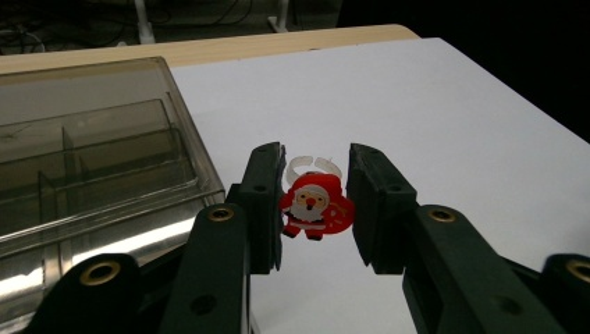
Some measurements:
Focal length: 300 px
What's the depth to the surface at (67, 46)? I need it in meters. 1.462 m
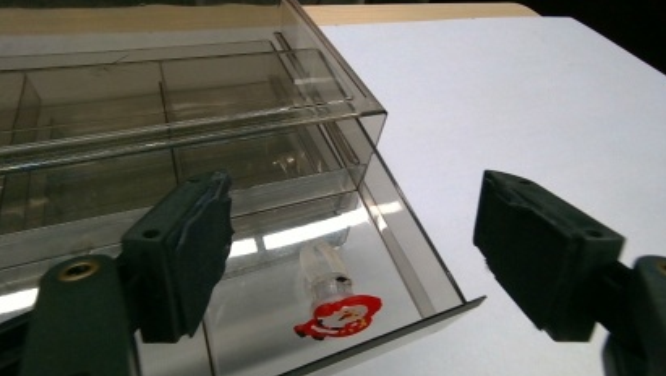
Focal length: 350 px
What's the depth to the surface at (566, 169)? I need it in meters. 0.302 m
